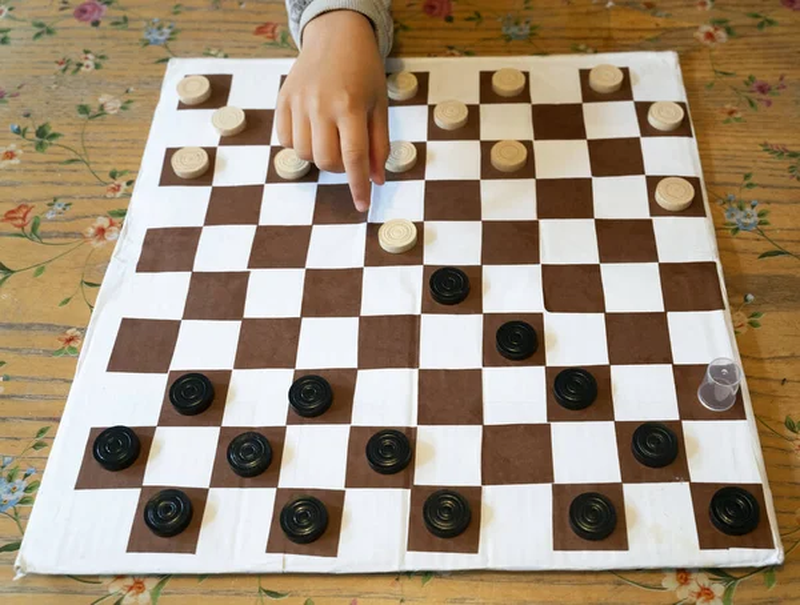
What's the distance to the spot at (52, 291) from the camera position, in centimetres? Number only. 74.5
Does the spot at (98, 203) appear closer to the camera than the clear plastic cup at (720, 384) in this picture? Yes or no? no
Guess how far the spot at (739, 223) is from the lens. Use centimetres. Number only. 75.3
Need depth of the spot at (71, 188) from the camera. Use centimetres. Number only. 79.7
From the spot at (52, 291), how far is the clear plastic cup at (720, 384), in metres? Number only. 0.402
